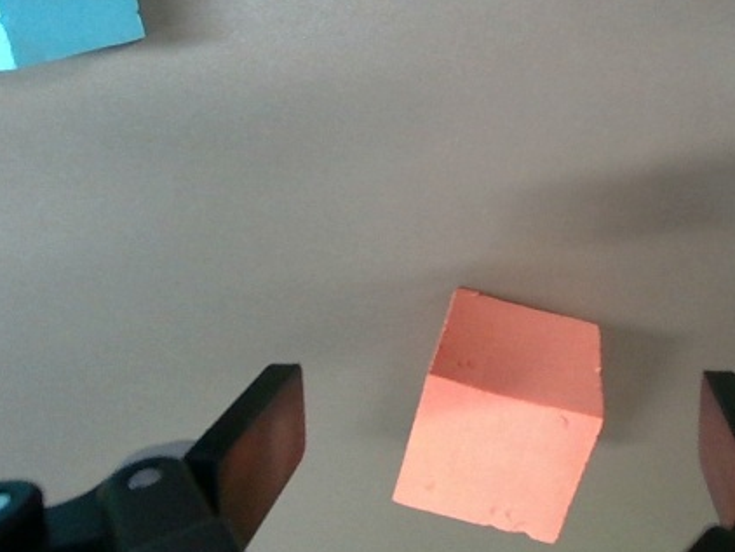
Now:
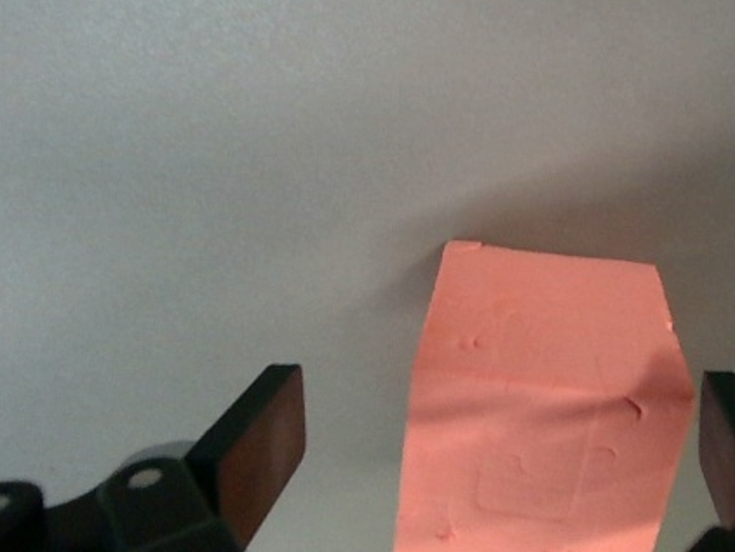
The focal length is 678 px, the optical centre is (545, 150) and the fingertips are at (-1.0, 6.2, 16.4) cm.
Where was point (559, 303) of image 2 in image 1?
[528, 344]
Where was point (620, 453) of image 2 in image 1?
[551, 449]
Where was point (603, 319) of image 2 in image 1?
[555, 359]
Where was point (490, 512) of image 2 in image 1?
[462, 478]
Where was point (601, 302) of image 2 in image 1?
[556, 346]
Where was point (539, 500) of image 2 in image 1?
[495, 474]
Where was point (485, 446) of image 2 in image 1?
[465, 434]
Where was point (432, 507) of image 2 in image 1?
[425, 470]
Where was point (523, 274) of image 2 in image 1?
[506, 318]
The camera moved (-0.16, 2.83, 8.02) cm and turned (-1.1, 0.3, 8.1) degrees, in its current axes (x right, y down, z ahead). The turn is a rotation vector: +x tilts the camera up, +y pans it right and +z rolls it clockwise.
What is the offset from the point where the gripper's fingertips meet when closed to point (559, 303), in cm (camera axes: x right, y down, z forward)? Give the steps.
In image 1: (528, 344)
Lens distortion: small
Without the rotation = (528, 344) rotated by (1.1, -0.3, -8.1) degrees = (551, 331)
Parallax in y = 331 - 303 = 28 px
Pixels from centre = 331 - 150 = 181 px
Depth = (focal length * move down - pixels from centre * move ahead) / parallax = (678 * 2.83 - 181 * 8.02) / 28 = (1918.74 - 1451.62) / 28 = 467.12 / 28 = 16.7 cm
Right of the camera = (x - centre x) * depth / focal length = (559 - 545) * 16.7 / 678 = 0.3 cm
Down from the camera = (y - centre y) * depth / focal length = (303 - 150) * 16.7 / 678 = 3.8 cm
Offset = (right, down, depth) - fingertips = (0.3, 3.8, 16.7) - (-1.0, 6.2, 16.4) = (1.3, -2.4, 0.3) cm
Between the fingers? no
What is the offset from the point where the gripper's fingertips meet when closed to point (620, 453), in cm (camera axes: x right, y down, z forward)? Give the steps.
In image 1: (551, 449)
Lens distortion: small
Without the rotation = (551, 449) rotated by (1.1, -0.3, -8.1) degrees = (588, 430)
Parallax in x = 588 - 620 = -32 px
Pixels from centre = 588 - 545 = 43 px
Depth = (focal length * move right - pixels from centre * move ahead) / parallax = (678 * (-0.16) - 43 * 8.02) / (-32) = (-108.48 - 344.86) / (-32) = -453.34 / (-32) = 14.2 cm
Right of the camera = (x - centre x) * depth / focal length = (620 - 545) * 14.2 / 678 = 1.6 cm
Down from the camera = (y - centre y) * depth / focal length = (453 - 150) * 14.2 / 678 = 6.3 cm
Offset = (right, down, depth) - fingertips = (1.6, 6.3, 14.2) - (-1.0, 6.2, 16.4) = (2.6, 0.1, -2.2) cm
Between the fingers? maybe
